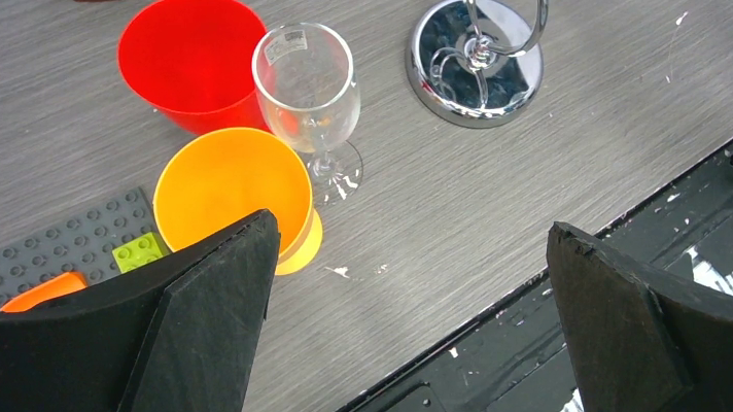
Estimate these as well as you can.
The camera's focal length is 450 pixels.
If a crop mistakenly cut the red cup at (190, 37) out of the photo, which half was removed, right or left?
left
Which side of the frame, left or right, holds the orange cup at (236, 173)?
left
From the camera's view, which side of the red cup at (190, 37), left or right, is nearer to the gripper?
right
